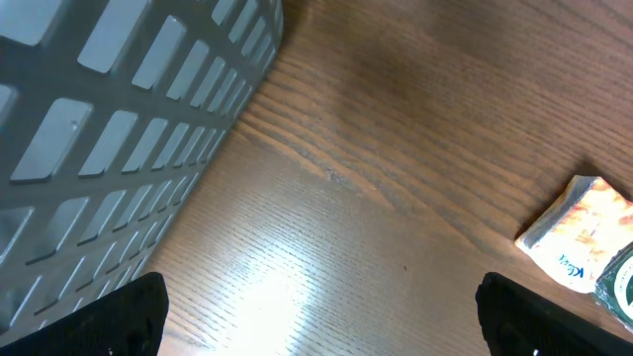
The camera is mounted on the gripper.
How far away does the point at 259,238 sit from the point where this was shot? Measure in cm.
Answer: 28.0
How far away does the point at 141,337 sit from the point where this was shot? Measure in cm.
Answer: 8.6
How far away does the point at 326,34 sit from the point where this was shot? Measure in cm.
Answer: 27.1
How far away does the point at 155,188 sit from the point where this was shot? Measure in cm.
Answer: 19.8
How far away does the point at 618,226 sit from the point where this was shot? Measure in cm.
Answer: 23.2
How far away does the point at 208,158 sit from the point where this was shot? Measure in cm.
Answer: 26.8
